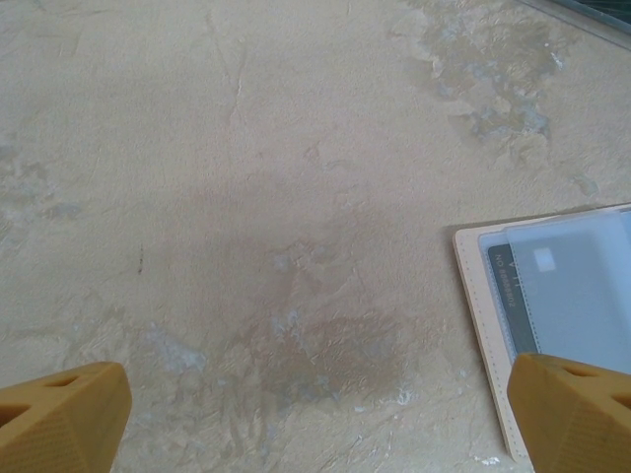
How far are the fingers' ends from the card holder near (582, 306)?
Options: 433 millimetres | 157 millimetres | 261 millimetres
-> 157 millimetres
Identify whether the dark card near (510, 294) is left or right of the gripper in the image.
Options: right | left
-> right
How far forward along the approach axis does the dark card near (510, 294) sit relative to the gripper's fingertips?
Options: 40 millimetres | 86 millimetres
-> 86 millimetres
